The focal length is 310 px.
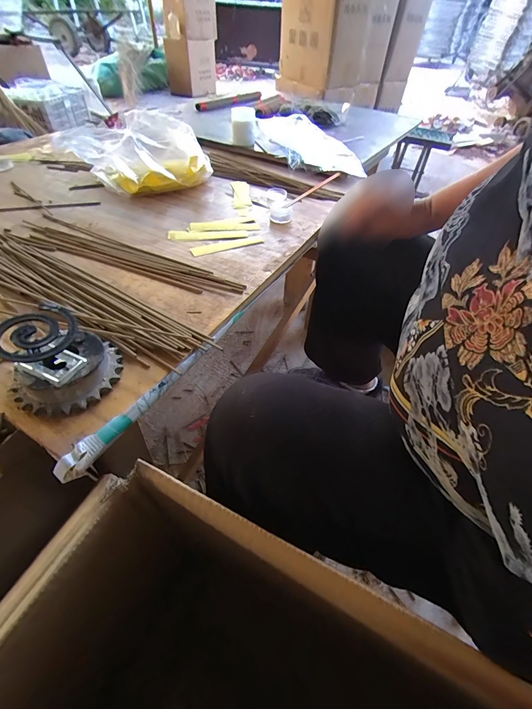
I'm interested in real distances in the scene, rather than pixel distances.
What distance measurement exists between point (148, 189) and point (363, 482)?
1.874 feet

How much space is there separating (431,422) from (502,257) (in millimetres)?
105

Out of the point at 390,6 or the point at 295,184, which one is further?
the point at 390,6

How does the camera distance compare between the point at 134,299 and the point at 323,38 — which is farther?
the point at 323,38

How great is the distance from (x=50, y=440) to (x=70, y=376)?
0.053 m

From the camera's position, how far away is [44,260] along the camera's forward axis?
416 mm

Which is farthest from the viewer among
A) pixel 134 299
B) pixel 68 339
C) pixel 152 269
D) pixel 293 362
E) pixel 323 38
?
pixel 323 38

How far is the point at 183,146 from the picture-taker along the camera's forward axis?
0.541 m

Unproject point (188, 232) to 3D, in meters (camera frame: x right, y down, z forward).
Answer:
(-0.121, -0.190, 0.489)

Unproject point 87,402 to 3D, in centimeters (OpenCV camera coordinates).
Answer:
(-15.5, 4.2, 27.3)

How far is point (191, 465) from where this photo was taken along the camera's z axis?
2.135ft

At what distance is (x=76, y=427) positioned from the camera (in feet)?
0.856

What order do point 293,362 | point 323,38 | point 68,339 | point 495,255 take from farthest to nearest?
point 323,38 → point 293,362 → point 68,339 → point 495,255

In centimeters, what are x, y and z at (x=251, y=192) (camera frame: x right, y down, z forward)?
(-2.7, -31.1, 60.4)

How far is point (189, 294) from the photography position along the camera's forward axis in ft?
1.270

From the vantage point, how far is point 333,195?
2.007 ft

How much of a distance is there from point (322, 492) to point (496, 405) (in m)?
0.160

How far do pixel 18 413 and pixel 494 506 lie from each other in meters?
0.336

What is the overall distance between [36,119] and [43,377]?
8.521ft

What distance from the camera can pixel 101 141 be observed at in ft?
1.787

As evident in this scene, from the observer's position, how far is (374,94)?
1785mm

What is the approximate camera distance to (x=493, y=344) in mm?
161

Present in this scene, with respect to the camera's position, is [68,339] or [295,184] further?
[295,184]
